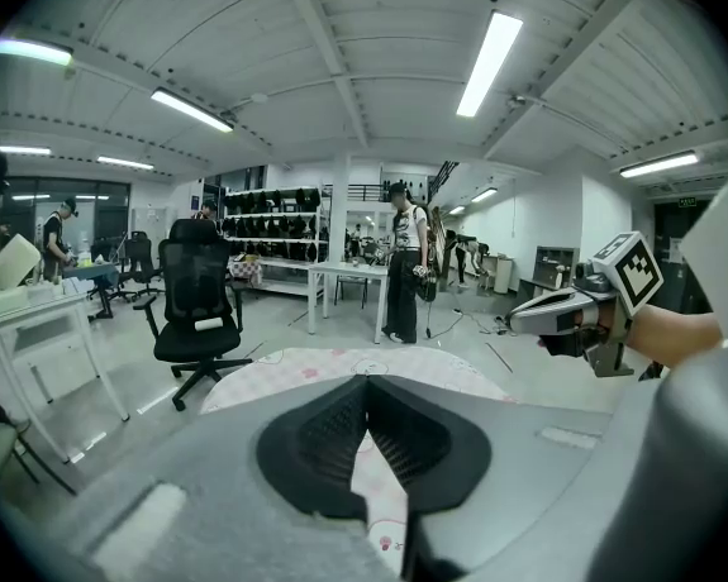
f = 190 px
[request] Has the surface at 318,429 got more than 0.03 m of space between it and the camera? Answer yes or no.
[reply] yes
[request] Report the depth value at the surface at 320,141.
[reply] around 2.73 m
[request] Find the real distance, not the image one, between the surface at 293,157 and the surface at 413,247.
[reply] around 2.78 m
